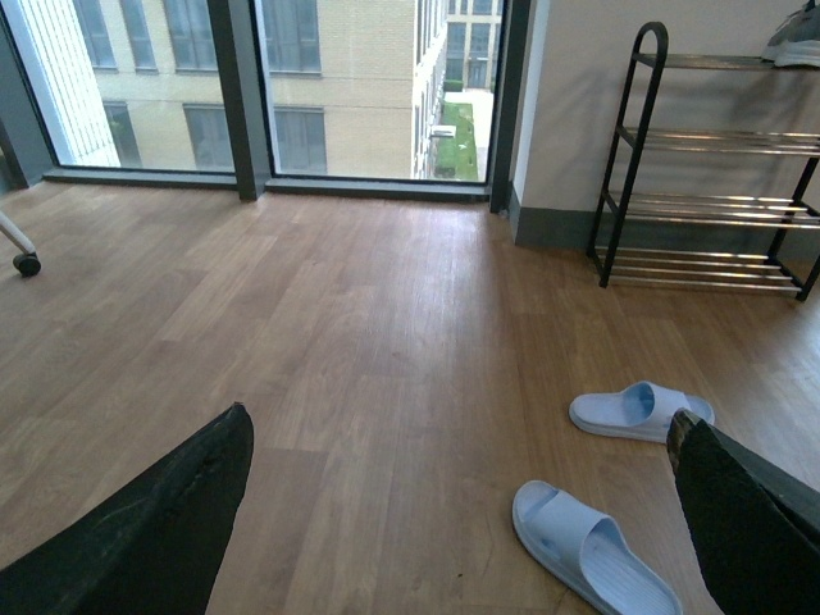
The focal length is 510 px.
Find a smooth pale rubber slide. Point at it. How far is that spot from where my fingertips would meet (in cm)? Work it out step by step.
Where the fingertips would meet: at (454, 422), depth ≈ 10.2 cm
Smooth pale rubber slide: at (579, 543), depth ≈ 57.0 cm
Ahead = object depth − fingertip depth = 57.0 − 10.2 = 46.8 cm
Right of the fingertips ≈ 18.2 cm
Down from the fingertips ≈ 23.6 cm
Distance = √(ahead² + right² + down²) = √(46.8² + 18.2² + 23.6²) = 55.5 cm
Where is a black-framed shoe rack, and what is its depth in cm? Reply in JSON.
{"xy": [724, 263], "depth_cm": 127.0}
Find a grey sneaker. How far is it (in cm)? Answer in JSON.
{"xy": [792, 45], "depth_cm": 96.8}
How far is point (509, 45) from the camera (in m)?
1.315
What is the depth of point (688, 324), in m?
1.034
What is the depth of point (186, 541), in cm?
7.6
